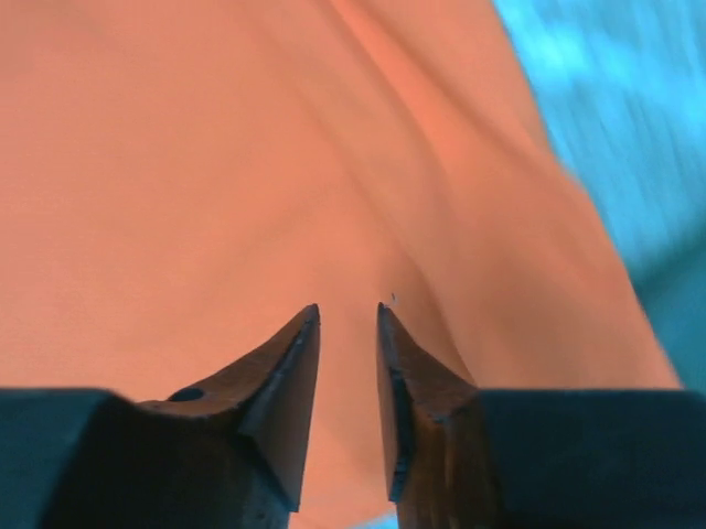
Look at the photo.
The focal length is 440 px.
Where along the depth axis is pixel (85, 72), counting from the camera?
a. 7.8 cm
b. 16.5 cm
b.
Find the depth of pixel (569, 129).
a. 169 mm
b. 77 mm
a.
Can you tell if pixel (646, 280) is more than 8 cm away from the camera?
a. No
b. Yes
b.
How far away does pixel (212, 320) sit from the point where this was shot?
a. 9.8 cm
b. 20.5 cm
b.
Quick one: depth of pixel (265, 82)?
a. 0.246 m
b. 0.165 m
b.
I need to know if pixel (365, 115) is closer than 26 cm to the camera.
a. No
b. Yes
b.
